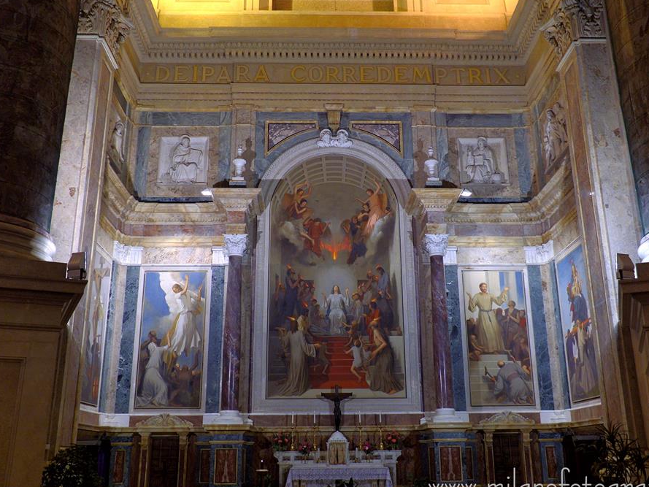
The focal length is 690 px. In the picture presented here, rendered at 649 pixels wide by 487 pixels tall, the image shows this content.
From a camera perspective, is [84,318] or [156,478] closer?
[84,318]

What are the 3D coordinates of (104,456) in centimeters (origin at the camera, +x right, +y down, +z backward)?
(-464, 450, -1463)

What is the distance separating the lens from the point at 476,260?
55.7ft

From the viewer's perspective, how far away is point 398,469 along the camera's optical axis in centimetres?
1533

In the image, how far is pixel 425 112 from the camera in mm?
17864

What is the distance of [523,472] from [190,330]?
8.17m

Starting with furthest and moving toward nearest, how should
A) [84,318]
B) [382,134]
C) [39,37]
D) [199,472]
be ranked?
[382,134]
[199,472]
[84,318]
[39,37]

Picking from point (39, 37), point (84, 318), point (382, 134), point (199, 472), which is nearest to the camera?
point (39, 37)

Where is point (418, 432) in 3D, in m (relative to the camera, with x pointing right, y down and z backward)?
(2.14, 4.30, -15.64)

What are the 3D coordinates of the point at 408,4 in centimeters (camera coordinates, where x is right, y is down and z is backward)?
(240, -684, -1947)

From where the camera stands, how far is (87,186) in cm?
1170

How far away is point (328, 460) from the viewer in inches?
572

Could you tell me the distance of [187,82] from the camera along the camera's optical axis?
17926 mm

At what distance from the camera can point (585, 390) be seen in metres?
14.2

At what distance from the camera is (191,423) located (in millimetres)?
15455

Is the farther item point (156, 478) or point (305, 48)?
point (305, 48)

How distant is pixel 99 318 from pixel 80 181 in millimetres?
4462

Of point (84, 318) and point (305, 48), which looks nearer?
point (84, 318)

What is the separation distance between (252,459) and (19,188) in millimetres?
9828

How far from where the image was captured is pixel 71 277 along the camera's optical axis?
861 centimetres

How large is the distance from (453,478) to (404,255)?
17.8 ft

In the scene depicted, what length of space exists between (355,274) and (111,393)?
6488 mm

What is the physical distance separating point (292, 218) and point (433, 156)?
397 cm
